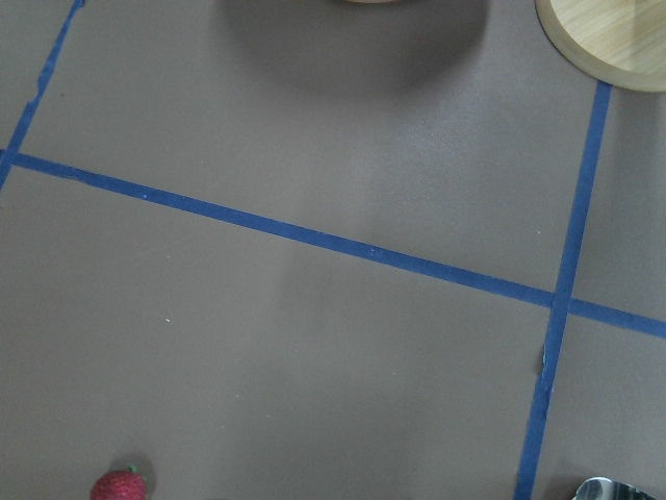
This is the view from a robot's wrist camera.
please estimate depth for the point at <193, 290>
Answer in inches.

12.8 in.

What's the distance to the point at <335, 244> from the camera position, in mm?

323 mm.

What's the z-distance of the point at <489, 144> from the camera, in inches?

13.0 in.

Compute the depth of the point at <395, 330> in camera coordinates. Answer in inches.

12.1 in.

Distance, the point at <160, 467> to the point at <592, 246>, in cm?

30.8 cm.

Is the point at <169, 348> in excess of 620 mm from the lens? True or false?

False.

